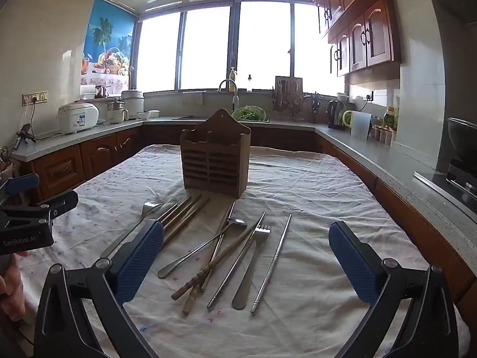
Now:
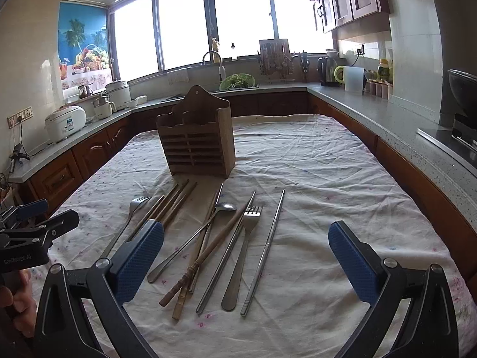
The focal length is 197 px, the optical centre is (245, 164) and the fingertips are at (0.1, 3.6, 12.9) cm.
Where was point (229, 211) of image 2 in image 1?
[241, 225]
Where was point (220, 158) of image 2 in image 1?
[235, 179]
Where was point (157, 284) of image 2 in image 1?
[168, 280]
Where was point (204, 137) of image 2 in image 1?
[224, 157]
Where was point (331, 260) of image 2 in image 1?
[331, 273]
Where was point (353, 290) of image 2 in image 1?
[352, 295]
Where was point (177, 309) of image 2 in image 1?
[188, 304]
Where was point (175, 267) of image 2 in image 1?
[188, 267]
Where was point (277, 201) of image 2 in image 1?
[285, 222]
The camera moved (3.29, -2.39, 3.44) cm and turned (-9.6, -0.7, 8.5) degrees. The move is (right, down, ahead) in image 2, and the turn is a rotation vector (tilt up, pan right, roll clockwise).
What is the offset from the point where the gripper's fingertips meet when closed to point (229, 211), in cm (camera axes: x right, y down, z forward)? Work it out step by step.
In image 1: (241, 225)
Lens distortion: small
Corrected for the turn = (241, 225) rotated by (9.6, 0.7, -8.5) degrees = (250, 190)
Parallax in x = 250 - 229 = 21 px
Pixels from centre = 250 - 245 = 5 px
Depth = (focal length × move right - pixels from centre × move ahead) / parallax = (197 × 3.29 - 5 × 3.44) / 21 = (648.13 - 17.2) / 21 = 630.93 / 21 = 30.0 cm
Right of the camera ≈ -2.6 cm
Down from the camera ≈ 7.3 cm
From the fingertips = (right, down, depth) - fingertips = (-2.6, 7.3, 30.0) - (0.1, 3.6, 12.9) = (-2.7, 3.7, 17.1) cm
Between the fingers? no
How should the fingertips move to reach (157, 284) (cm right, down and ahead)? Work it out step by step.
In image 1: (168, 280)
Lens distortion: too large to triangulate
Depth by eye ≈ 18.8 cm
Right of the camera ≈ -10.7 cm
Down from the camera ≈ 14.5 cm
From the fingertips = (right, down, depth) - fingertips = (-10.7, 14.5, 18.8) - (0.1, 3.6, 12.9) = (-10.8, 10.9, 5.9) cm
Between the fingers? no
